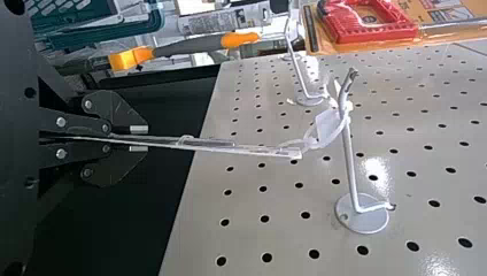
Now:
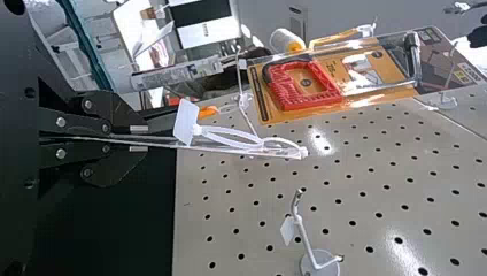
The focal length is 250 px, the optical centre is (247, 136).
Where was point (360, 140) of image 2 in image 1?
[428, 98]
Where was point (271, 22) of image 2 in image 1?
hidden
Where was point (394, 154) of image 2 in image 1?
[477, 113]
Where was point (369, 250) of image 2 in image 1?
[433, 203]
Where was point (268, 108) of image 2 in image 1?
[319, 41]
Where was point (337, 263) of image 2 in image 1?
[385, 211]
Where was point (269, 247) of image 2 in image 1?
[298, 185]
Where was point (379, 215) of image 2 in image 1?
[451, 170]
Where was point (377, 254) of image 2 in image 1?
[444, 209]
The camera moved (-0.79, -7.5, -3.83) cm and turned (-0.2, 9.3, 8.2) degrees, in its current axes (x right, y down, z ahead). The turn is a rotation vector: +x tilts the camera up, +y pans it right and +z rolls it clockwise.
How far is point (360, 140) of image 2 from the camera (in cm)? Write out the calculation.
Match in image 1: (428, 98)
Lens distortion: small
Without the rotation = (428, 98) rotated by (0.2, -9.3, -8.2) degrees = (366, 80)
Parallax in y = 80 - 140 = -60 px
Pixels from centre = 80 - 136 = -56 px
Depth = (focal length * move down - pixels from centre * move ahead) / parallax = (250 * (-7.5) - (-56) * (-3.83)) / (-60) = (-1875 - 214.48) / (-60) = -2089.48 / (-60) = 34.8 cm
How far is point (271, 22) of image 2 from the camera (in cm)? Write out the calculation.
Match in image 1: hidden, so can't triangulate
Depth: about 423.5 cm
